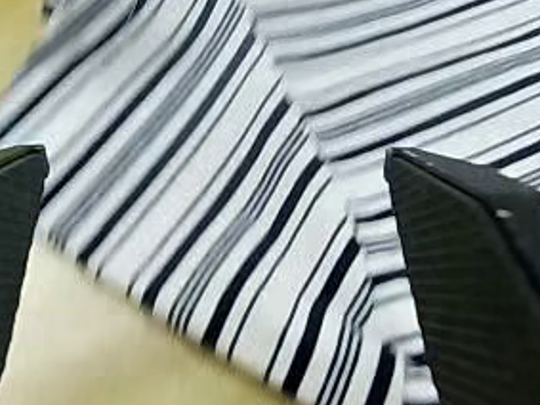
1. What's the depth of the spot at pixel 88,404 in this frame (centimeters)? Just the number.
13.5
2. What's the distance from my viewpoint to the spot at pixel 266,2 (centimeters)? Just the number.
18.9
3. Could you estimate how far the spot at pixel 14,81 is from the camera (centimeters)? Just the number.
16.3
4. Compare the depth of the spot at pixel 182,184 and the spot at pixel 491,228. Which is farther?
spot at pixel 182,184
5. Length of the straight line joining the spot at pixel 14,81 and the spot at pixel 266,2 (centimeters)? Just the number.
8.5
